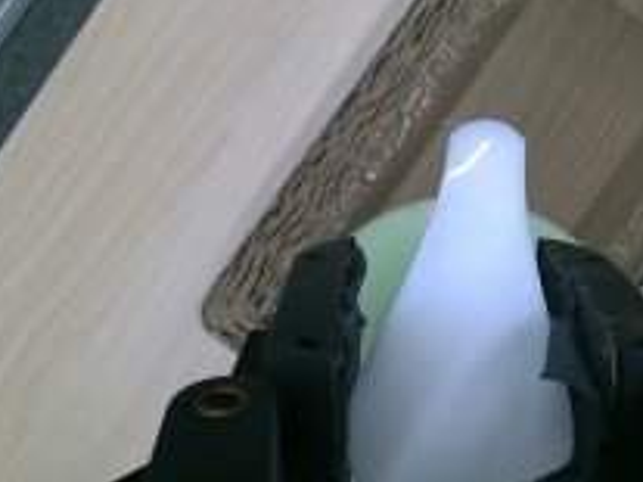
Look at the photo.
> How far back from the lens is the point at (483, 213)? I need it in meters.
Maybe 0.11 m.
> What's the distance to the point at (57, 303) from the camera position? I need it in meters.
It's roughly 0.42 m from the lens.
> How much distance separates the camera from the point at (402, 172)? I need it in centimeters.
Around 38 cm.
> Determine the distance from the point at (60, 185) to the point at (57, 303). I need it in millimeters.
Best guess: 71 mm.
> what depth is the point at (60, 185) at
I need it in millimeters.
Roughly 425 mm.
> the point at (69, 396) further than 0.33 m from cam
Yep
